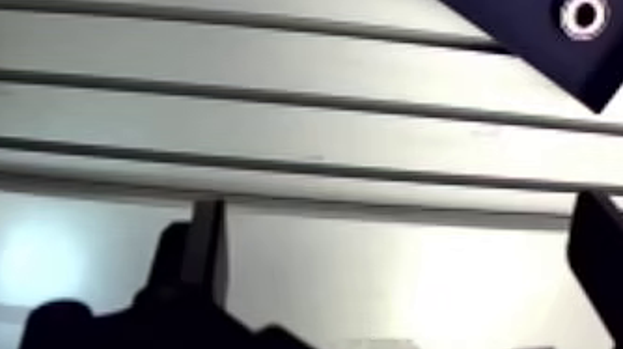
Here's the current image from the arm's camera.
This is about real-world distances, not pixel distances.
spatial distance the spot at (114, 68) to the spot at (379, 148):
18.4 cm
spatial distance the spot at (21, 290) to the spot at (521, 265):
38.0 cm
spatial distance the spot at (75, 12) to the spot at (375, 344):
33.6 cm
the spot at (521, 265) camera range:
53.4 cm
